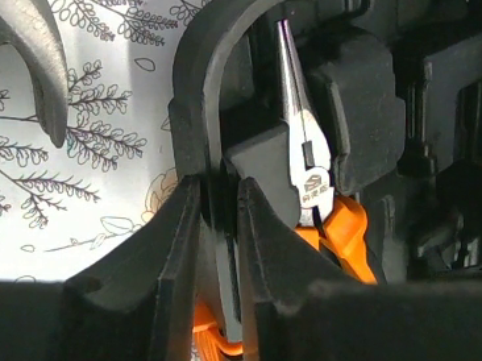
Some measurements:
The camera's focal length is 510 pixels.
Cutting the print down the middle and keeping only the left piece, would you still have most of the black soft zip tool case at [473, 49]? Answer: no
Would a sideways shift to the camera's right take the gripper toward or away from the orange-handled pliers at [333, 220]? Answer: toward
